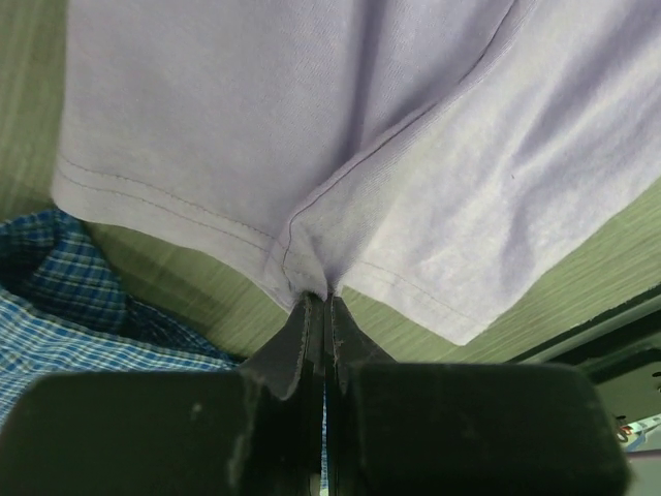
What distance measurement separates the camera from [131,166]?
0.512 ft

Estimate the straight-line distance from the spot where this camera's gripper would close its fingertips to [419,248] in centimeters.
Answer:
5.3

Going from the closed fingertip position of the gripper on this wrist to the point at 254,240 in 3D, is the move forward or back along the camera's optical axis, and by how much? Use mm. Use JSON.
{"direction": "forward", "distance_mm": 26}

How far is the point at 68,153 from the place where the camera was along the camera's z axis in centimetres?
14.9

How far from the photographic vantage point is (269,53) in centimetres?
12.9

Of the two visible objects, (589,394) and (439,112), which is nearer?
(589,394)

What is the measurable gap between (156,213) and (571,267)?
0.195 m

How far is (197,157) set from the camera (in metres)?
0.156

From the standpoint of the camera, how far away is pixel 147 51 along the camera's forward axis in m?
0.130

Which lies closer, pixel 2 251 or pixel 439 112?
pixel 439 112

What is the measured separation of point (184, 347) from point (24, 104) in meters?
0.135

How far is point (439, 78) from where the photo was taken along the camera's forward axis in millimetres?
132

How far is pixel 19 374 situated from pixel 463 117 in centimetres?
22.5

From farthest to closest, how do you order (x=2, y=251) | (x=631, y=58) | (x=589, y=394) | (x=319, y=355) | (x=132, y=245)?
(x=132, y=245) > (x=2, y=251) > (x=631, y=58) > (x=319, y=355) > (x=589, y=394)

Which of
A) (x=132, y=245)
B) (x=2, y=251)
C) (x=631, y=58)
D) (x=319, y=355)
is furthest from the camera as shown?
(x=132, y=245)

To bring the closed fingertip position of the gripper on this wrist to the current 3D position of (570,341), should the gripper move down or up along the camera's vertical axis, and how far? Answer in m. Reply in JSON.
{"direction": "down", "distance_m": 0.036}

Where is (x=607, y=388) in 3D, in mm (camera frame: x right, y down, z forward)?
(185, 92, 268)

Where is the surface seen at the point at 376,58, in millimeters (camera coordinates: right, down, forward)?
(14, -61, 128)

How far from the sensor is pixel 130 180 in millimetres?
160

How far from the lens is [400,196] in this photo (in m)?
0.160

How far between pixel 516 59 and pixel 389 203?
0.206ft

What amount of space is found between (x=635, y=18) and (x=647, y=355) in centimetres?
21.1

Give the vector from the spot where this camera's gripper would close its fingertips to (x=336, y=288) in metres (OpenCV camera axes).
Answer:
(0.005, -0.003, 0.011)

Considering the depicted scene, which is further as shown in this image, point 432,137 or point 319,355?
point 432,137

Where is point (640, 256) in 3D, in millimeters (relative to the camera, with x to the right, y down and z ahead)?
(150, 3, 194)

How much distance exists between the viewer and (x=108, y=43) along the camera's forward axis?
12.8 centimetres
